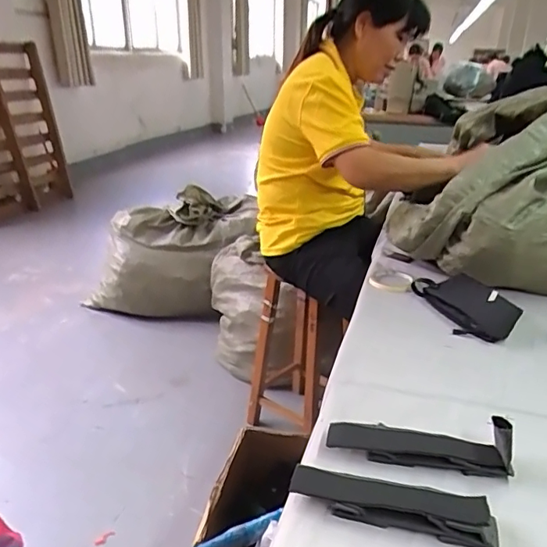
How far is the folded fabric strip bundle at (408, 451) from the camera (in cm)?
59.3
